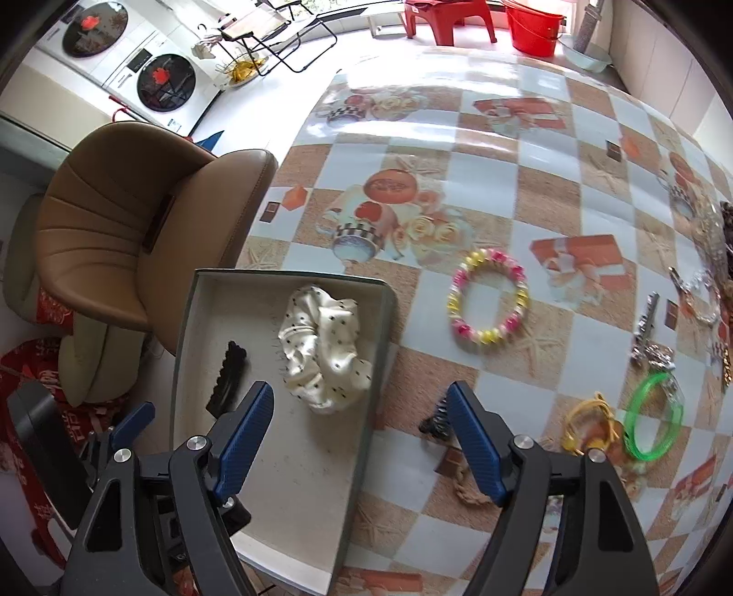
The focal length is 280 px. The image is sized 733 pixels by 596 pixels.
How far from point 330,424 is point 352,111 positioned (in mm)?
344

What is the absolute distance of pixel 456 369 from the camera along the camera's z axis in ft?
0.658

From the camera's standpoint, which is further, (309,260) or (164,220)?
(164,220)

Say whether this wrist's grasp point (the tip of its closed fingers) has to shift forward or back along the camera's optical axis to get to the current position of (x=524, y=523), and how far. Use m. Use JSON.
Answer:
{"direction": "back", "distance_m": 0.086}

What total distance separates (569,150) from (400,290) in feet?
0.765

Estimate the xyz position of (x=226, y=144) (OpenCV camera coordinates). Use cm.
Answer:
(-77.5, -98.4, 129.8)

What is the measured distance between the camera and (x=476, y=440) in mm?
81

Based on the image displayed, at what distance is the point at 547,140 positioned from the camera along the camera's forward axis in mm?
198

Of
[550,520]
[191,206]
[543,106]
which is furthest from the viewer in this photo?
[191,206]

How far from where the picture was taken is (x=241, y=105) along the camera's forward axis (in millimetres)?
1366

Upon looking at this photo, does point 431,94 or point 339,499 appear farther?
point 431,94

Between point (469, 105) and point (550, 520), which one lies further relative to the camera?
point (469, 105)

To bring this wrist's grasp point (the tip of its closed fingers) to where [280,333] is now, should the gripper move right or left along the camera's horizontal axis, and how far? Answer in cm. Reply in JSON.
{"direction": "left", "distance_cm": 6.9}

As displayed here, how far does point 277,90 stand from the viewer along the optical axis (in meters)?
1.266

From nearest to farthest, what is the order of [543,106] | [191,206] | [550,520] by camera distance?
[550,520], [543,106], [191,206]

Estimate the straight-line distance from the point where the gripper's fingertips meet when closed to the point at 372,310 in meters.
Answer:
0.096

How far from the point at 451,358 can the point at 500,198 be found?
0.145m

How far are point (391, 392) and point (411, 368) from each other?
0.025 meters

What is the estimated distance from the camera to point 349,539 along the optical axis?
0.197 metres

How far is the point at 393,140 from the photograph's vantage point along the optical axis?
0.835ft

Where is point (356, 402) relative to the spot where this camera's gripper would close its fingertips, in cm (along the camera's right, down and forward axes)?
(-0.3, 3.4, 8.8)

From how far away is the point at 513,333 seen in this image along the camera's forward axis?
0.191 m

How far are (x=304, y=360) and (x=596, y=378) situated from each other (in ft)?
0.749

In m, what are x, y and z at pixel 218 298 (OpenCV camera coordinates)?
(-0.155, -0.016, 0.285)

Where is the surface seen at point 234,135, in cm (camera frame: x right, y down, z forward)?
(-72.3, -103.2, 128.9)

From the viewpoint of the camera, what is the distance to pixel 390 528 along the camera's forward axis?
0.189 m

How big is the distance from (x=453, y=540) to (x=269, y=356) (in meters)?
0.235
